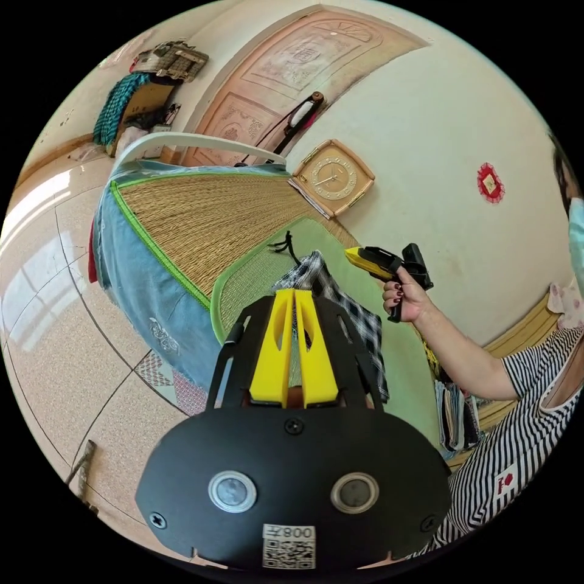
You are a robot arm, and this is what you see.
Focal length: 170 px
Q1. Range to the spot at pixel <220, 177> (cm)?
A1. Approximately 49.8 cm.

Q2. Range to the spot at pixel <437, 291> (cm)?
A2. Approximately 114.1 cm.

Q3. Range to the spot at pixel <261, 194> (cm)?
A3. Approximately 63.1 cm.

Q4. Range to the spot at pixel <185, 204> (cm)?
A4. Approximately 33.3 cm.

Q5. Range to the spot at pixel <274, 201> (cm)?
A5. Approximately 67.5 cm.

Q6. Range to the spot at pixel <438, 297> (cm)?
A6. Approximately 116.0 cm.

